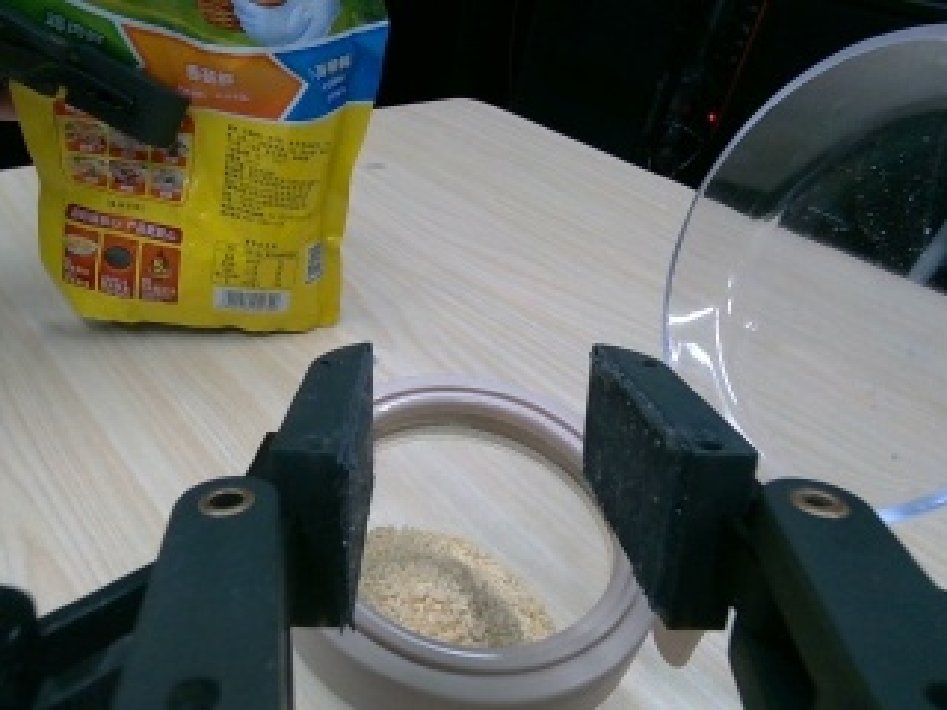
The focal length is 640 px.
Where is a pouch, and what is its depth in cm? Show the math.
Position in the image: (211, 178)
Opposite edges: (36, 165), (353, 165)
Apparent size = 353 - 36 = 317 px
Actual size ≈ 12.9 cm
Depth = focal length * actual size / apparent size = 640 * 12.9 / 317 = 26.0 cm
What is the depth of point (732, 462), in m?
0.072
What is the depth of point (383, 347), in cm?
32.0
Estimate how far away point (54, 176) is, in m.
0.264
